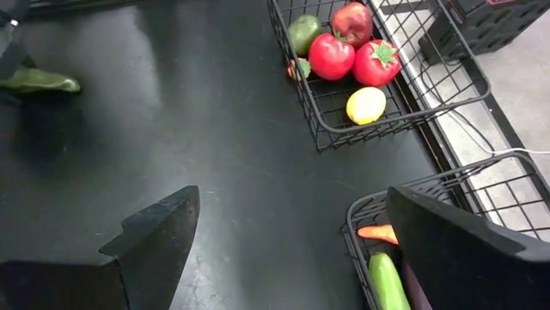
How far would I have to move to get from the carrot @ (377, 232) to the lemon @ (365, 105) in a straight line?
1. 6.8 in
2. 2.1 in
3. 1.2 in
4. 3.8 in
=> 1.
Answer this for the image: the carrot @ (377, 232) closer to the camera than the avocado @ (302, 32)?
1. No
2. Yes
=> 2.
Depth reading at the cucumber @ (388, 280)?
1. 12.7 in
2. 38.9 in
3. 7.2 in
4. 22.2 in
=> 1.
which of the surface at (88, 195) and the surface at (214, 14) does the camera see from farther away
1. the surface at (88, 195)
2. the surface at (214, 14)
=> 2.
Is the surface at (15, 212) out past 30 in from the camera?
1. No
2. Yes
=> 1.
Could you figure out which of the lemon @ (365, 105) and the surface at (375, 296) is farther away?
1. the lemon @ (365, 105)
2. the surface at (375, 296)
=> 1.
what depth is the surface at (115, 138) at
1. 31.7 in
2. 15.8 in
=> 2.
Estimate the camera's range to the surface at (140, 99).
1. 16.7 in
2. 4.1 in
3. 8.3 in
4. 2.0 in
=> 1.
